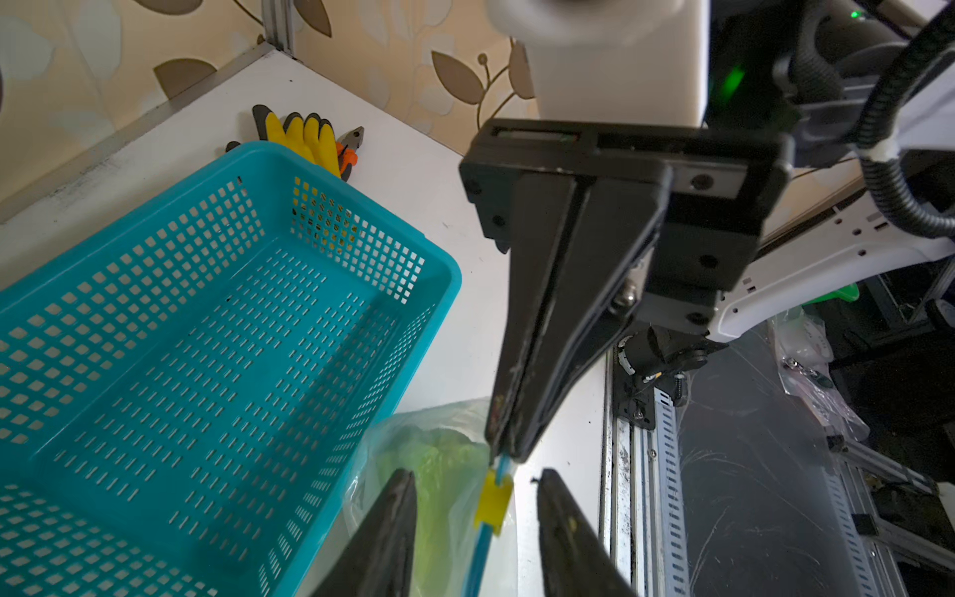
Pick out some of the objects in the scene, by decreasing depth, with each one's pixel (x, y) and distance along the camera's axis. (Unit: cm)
- crumpled clear plastic bag: [803, 352]; 71.2 cm
- pliers with orange handle: [347, 144]; 51.3 cm
- yellow and black glove: [312, 138]; 46.7 cm
- teal plastic basket: [189, 390]; 31.7 cm

